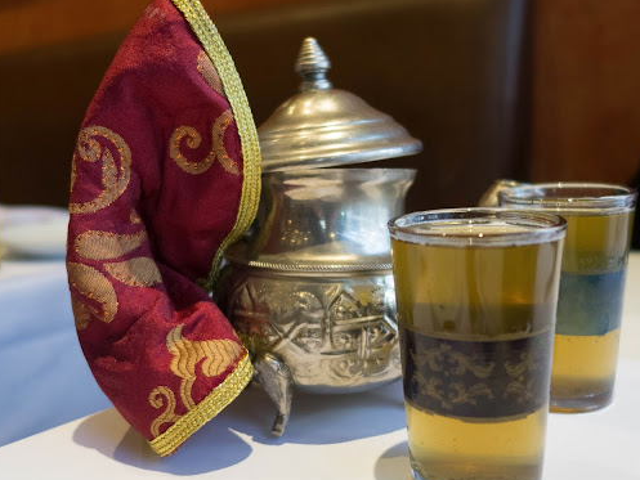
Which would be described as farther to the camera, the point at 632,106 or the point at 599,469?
the point at 632,106

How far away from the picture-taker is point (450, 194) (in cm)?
116

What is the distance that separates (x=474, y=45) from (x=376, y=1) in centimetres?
21

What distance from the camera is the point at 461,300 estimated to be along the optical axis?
30 cm

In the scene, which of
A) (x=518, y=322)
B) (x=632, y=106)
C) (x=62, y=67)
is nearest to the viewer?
(x=518, y=322)

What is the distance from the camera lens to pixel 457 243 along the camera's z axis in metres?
0.29

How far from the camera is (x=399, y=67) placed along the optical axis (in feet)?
3.83

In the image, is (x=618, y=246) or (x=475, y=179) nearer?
(x=618, y=246)

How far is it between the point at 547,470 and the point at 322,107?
25 centimetres

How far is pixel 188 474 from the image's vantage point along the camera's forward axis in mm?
365

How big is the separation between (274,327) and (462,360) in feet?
0.44

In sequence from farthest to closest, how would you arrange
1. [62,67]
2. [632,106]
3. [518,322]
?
[62,67], [632,106], [518,322]

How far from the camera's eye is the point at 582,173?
1.17 meters

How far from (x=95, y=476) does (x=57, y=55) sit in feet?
5.11

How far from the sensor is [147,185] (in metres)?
0.41

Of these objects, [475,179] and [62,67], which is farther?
[62,67]

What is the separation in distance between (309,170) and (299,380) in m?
0.13

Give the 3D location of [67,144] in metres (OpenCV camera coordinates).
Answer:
(-0.64, -0.24, 1.72)

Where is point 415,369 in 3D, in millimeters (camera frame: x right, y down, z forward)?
(46, 63, 322)

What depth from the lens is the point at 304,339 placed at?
393mm

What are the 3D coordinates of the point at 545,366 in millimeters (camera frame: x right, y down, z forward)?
(106, 60, 311)

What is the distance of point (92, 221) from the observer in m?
0.39

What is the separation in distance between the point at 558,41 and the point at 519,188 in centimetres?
83
